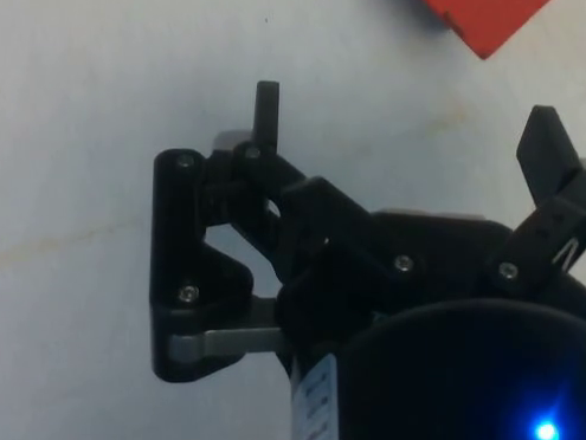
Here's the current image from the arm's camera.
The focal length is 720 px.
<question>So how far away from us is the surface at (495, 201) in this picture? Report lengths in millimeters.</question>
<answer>340 millimeters</answer>
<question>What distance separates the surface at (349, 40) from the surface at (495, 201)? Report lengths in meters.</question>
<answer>0.11 meters</answer>
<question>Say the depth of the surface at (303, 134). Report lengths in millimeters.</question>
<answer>319 millimeters</answer>
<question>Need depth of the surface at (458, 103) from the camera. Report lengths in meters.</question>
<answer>0.32 meters</answer>
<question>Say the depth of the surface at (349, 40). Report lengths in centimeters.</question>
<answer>30 centimeters</answer>
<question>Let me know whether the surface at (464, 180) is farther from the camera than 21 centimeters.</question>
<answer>yes</answer>
